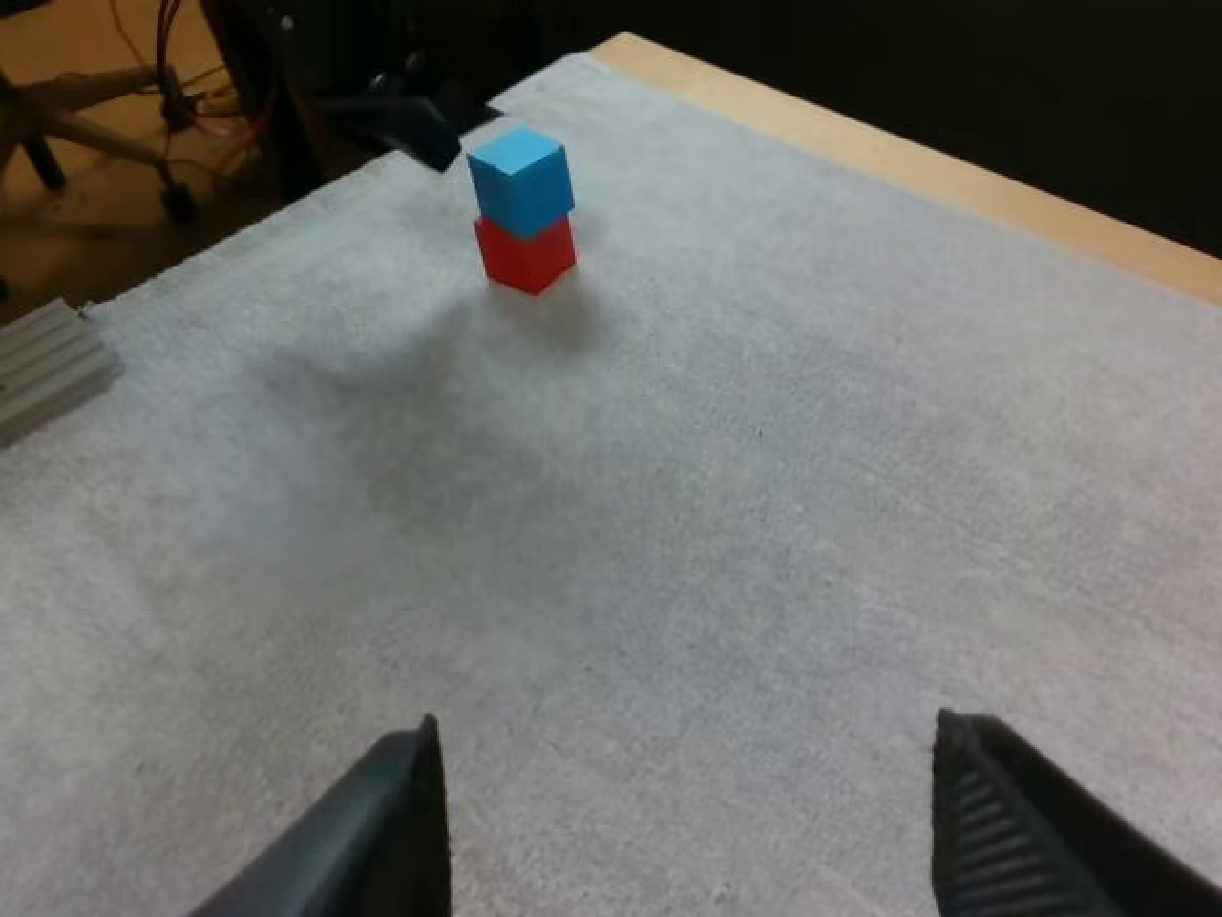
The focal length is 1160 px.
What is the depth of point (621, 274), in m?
0.676
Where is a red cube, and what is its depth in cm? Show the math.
Position in the image: (531, 262)
Edges: (482, 255), (573, 255)
Apparent size = 573 - 482 = 91 px
Real size ≈ 5.3 cm
Distance = focal length × real size / apparent size = 1160 × 5.3 / 91 = 67.6 cm
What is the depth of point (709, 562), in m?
0.519
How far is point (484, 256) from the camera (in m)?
0.683
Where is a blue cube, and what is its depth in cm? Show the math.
Position in the image: (520, 170)
Edges: (510, 132), (536, 232)
Apparent size = √((536 - 510)² + (232 - 132)²) = 103 px
Real size ≈ 5.6 cm
Distance = focal length × real size / apparent size = 1160 × 5.6 / 103 = 63.1 cm
